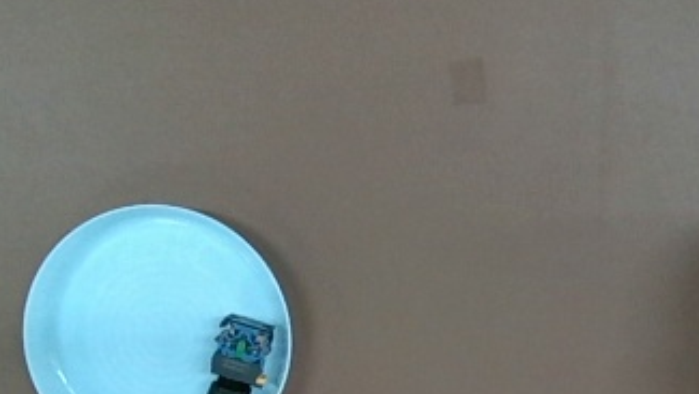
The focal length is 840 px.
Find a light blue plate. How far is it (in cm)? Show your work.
Position in the image: (130, 300)
Opposite edges: (24, 336), (291, 336)
Span in the image = 291 − 24 = 267 px
Real span ≈ 18.6 cm
Depth = focal length × real span ÷ span in the image = 840 × 18.6 ÷ 267 = 58.5 cm
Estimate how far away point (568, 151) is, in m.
0.574
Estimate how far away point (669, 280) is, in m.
0.586
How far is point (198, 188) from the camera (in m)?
0.579
